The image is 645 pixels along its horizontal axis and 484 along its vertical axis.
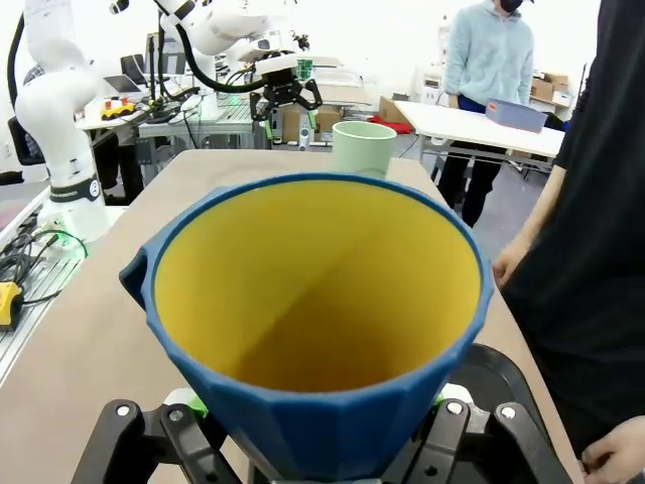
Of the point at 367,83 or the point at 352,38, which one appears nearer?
the point at 352,38

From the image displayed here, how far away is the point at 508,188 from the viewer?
301.6 centimetres

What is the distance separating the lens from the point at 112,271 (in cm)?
44.7

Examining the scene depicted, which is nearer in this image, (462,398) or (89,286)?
(462,398)

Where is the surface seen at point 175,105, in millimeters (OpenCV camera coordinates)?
(-810, -798, 1784)

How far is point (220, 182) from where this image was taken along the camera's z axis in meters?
0.69

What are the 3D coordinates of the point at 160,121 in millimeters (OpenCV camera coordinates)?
(-811, -644, 1620)

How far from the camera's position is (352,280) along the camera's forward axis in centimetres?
12.9

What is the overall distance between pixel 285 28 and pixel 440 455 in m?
0.79

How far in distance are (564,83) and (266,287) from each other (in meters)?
4.26

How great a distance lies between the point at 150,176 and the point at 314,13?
3.29 metres

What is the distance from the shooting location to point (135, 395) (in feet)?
0.97

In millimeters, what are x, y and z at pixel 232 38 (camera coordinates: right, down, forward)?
(-187, -436, 647)

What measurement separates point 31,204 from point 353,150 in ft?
2.88

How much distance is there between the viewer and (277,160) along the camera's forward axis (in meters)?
0.81

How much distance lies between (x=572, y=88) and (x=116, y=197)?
4.61 meters

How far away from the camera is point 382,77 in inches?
174.09

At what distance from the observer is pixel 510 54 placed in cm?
148.5

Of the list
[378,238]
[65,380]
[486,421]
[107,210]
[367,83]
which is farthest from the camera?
[367,83]

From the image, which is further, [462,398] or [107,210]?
[107,210]

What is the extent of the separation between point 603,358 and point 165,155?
1985 millimetres

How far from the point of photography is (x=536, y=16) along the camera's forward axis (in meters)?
3.09

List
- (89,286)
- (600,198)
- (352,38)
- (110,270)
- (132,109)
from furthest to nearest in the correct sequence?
1. (352,38)
2. (132,109)
3. (110,270)
4. (89,286)
5. (600,198)
